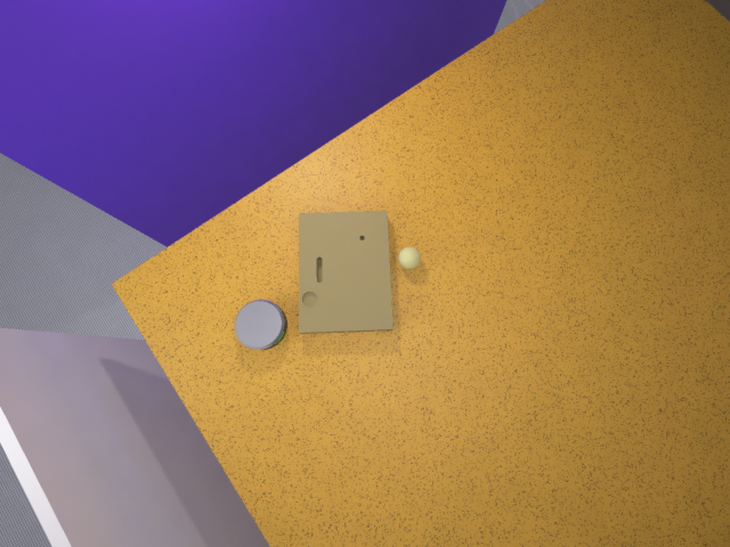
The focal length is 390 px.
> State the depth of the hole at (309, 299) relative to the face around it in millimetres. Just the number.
6
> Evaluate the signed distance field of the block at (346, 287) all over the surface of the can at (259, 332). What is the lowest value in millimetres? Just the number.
24
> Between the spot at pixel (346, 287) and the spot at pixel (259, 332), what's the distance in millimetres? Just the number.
163
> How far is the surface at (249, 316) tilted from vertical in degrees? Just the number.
90
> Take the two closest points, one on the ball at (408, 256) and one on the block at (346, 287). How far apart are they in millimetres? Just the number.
16
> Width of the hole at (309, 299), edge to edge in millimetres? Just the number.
27
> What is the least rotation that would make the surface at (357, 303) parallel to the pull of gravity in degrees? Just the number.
90
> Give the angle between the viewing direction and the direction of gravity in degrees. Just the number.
12
